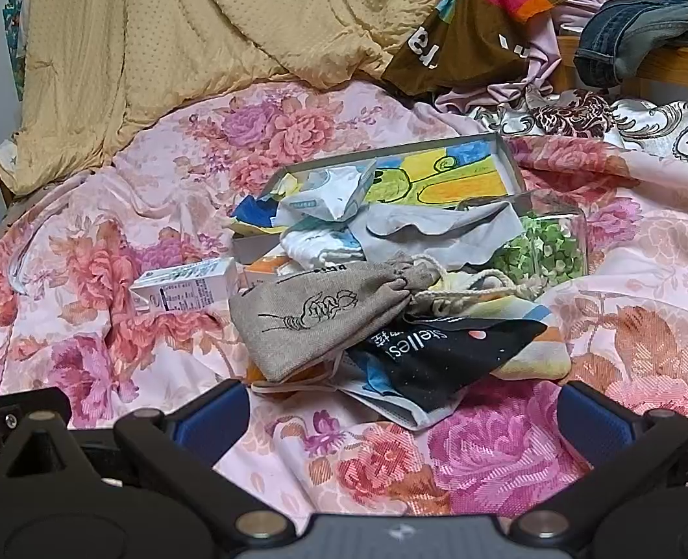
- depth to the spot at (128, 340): 42.2 cm
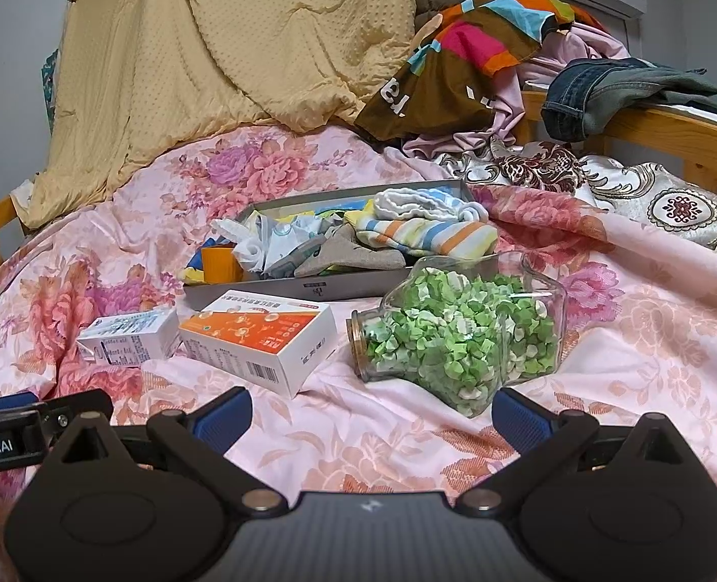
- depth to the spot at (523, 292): 26.4 cm
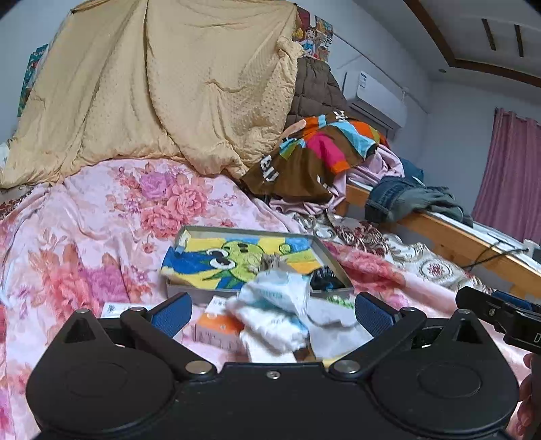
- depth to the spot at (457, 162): 227.7 cm
